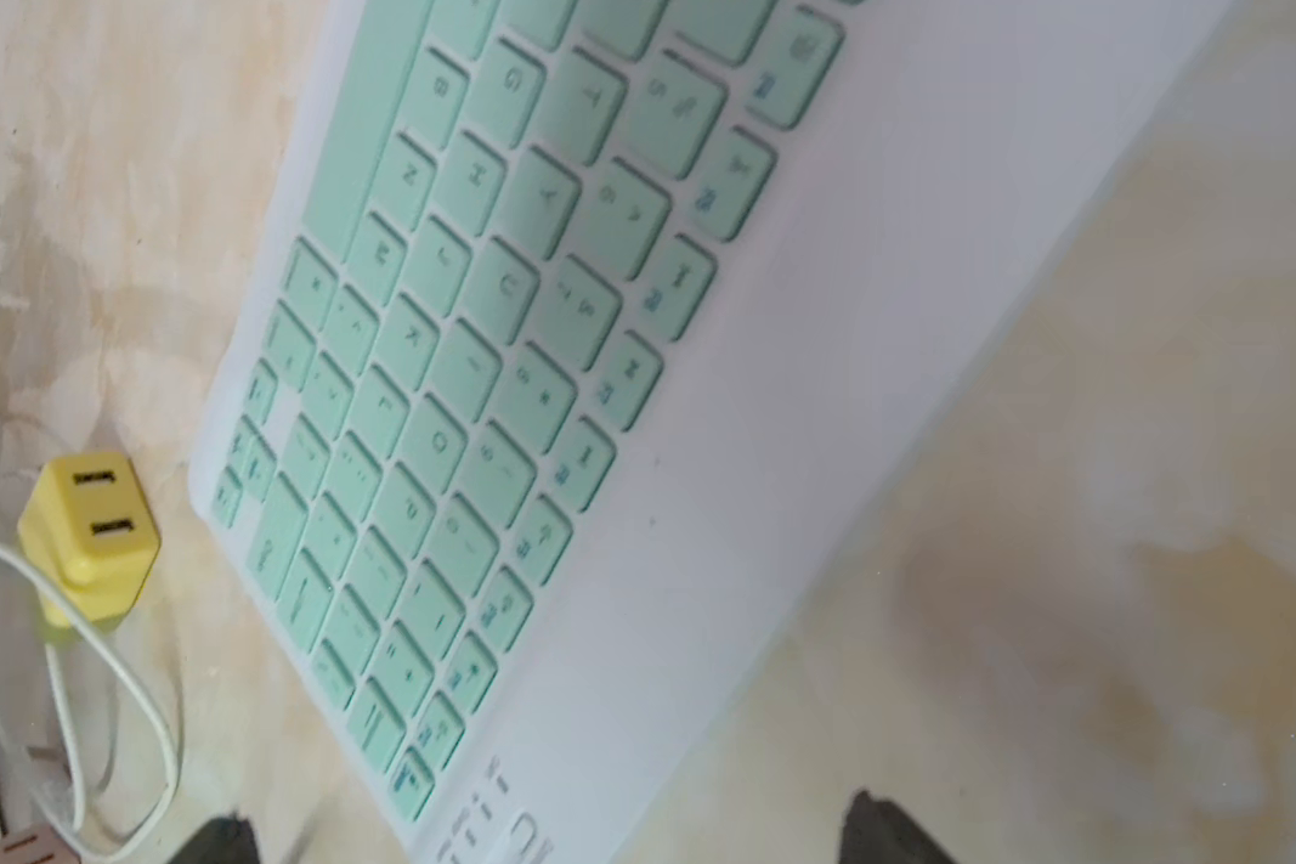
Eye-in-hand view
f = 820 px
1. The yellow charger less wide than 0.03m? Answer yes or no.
no
